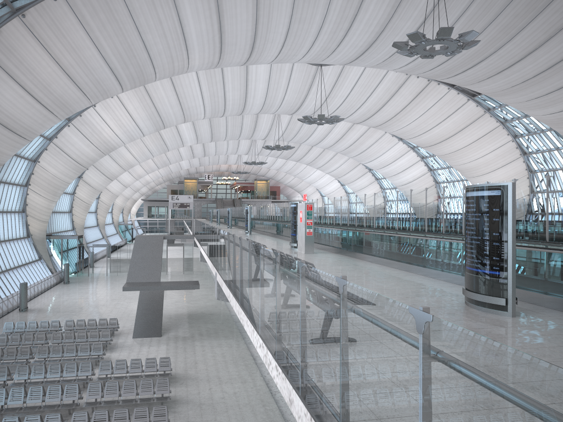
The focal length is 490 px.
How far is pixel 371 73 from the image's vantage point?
4362 centimetres

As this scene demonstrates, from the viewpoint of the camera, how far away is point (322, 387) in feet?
10.6

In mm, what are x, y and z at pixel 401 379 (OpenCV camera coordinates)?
(511, 723, 2084)

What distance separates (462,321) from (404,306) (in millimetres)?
4991

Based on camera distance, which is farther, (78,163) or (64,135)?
(78,163)

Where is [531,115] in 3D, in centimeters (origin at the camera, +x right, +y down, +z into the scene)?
(2002, -764, 3907)

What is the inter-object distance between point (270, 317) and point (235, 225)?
44.9 meters

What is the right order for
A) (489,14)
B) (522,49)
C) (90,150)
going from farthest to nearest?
1. (90,150)
2. (522,49)
3. (489,14)

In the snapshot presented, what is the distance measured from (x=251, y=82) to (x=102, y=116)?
1309 centimetres

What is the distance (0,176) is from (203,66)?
1722 cm

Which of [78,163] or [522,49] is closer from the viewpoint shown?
[522,49]

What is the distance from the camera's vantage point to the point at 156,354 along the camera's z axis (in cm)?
2212

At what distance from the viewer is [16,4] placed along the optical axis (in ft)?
68.9

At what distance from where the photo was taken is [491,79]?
34195 mm

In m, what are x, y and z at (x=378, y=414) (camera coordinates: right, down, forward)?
(0.46, 0.97, 2.32)

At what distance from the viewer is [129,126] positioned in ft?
144

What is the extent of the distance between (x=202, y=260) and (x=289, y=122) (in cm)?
4343

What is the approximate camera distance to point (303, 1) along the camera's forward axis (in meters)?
25.9

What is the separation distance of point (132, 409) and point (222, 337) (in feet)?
30.7

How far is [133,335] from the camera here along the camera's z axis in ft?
82.4

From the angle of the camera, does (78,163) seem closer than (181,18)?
No

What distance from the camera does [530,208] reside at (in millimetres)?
10148

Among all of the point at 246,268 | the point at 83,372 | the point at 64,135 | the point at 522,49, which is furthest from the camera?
the point at 64,135
